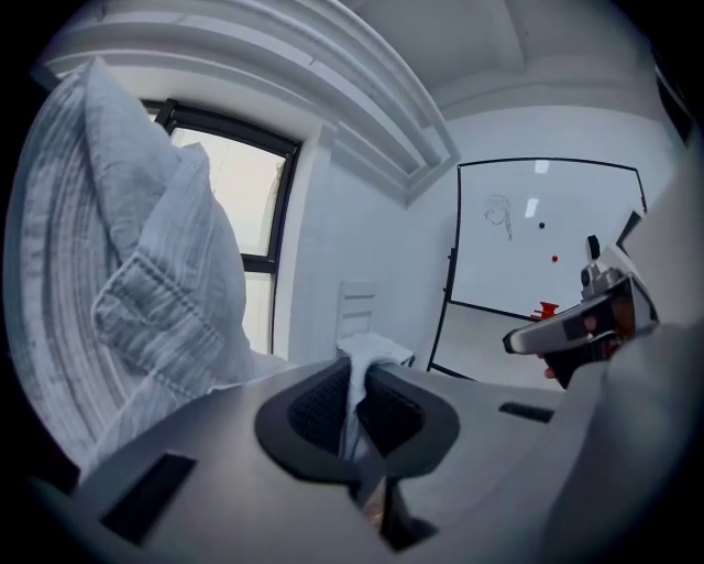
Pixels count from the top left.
How far from the camera would you say point (355,288) is? Answer: 119 cm.
How far away from the viewer does point (345,342) sit? Answer: 112 cm.
What is the distance between the camera and point (306,215)? Answer: 83 cm.
How far is point (283,308) from where the picture was taken? Answer: 93 cm.
